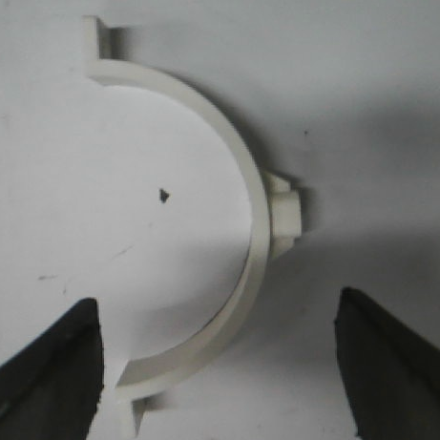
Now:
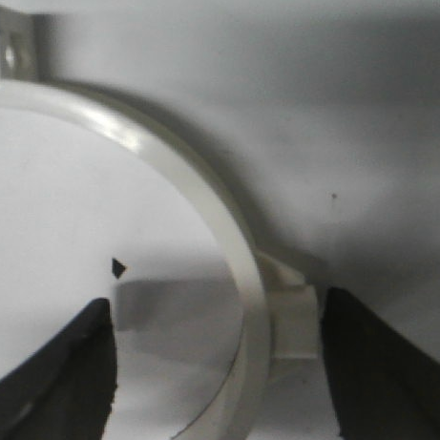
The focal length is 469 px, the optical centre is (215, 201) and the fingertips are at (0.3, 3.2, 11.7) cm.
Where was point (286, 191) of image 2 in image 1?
[274, 132]
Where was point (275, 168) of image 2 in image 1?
[265, 116]
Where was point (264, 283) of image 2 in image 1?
[265, 189]
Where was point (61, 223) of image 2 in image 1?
[126, 165]
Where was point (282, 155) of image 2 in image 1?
[269, 107]
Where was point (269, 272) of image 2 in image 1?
[267, 184]
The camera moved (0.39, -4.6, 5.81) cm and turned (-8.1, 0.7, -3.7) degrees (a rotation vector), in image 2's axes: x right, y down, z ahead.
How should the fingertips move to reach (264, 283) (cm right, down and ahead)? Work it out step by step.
Same point in image 1: (265, 189)
Lens distortion: small
With the camera's turn undone = (265, 189) rotated by (8.1, -0.7, 3.7) degrees = (263, 125)
Disparity in y = 125 - 283 = -158 px
Pixels from centre = 125 - 201 = -76 px
Depth = (focal length × move down - pixels from centre × move ahead) / disparity = (469 × (-4.6) - (-76) × 5.81) / (-158) = (-2157.4 - (-441.56)) / (-158) = -1715.84 / (-158) = 10.9 cm
Right of the camera = (x - centre x) × depth / focal length = (264 - 215) × 10.9 / 469 = 1.1 cm
Down from the camera = (y - centre y) × depth / focal length = (283 - 201) × 10.9 / 469 = 1.9 cm
Offset = (right, down, depth) - fingertips = (1.1, 1.9, 10.9) - (0.3, 3.2, 11.7) = (0.8, -1.3, -0.8) cm
Is that point where the fingertips would close? maybe
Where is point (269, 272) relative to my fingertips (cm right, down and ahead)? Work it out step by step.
Same point in image 1: (267, 184)
Lens distortion: small
With the camera's turn undone = (267, 184) rotated by (8.1, -0.7, 3.7) degrees = (265, 120)
Disparity in y = 120 - 272 = -152 px
Pixels from centre = 120 - 201 = -81 px
Depth = (focal length × move down - pixels from centre × move ahead) / disparity = (469 × (-4.6) - (-81) × 5.81) / (-152) = (-2157.4 - (-470.61)) / (-152) = -1686.79 / (-152) = 11.1 cm
Right of the camera = (x - centre x) × depth / focal length = (269 - 215) × 11.1 / 469 = 1.3 cm
Down from the camera = (y - centre y) × depth / focal length = (272 - 201) × 11.1 / 469 = 1.7 cm
Offset = (right, down, depth) - fingertips = (1.3, 1.7, 11.1) - (0.3, 3.2, 11.7) = (1.0, -1.5, -0.6) cm
Is that point where the fingertips would close? maybe
